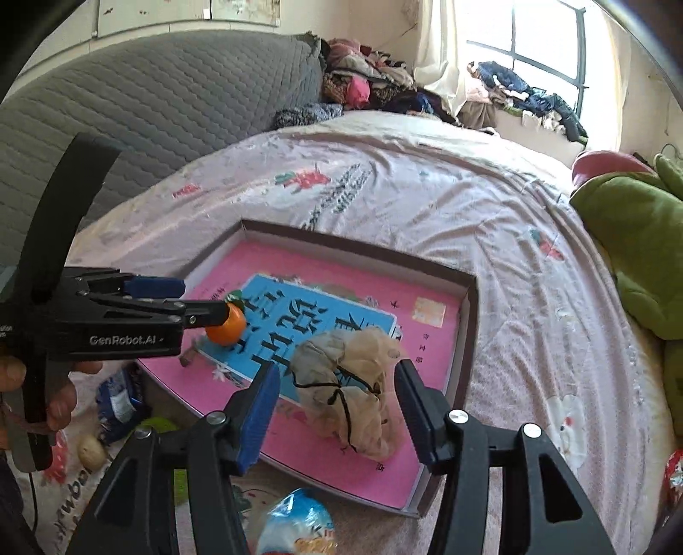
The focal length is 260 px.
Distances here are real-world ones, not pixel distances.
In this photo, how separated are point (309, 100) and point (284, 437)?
5.192 ft

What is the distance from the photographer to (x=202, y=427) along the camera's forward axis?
69 millimetres

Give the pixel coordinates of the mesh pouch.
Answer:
(350, 384)

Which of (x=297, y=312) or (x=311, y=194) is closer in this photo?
(x=297, y=312)

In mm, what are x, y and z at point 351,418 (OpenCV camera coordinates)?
(7, 71, 145)

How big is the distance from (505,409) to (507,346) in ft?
0.220

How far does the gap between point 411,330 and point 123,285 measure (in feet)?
0.825

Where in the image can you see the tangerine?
[227,327]

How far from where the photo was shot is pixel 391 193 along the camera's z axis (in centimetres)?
41.6

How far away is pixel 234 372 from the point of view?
21.0 cm

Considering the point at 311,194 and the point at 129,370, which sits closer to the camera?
the point at 129,370

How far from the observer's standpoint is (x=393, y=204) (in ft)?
1.283

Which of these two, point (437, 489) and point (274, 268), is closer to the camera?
point (437, 489)

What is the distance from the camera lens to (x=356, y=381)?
16.2cm

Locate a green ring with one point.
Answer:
(161, 424)

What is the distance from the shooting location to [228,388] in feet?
0.653

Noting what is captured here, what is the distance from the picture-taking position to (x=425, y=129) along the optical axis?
3.001 feet

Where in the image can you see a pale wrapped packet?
[299,525]

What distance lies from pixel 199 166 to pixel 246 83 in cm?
58.5

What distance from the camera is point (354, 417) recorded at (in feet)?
0.477

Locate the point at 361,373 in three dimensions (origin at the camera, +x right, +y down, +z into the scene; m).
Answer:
(0.014, 0.047, 0.159)

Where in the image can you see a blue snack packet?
[121,404]
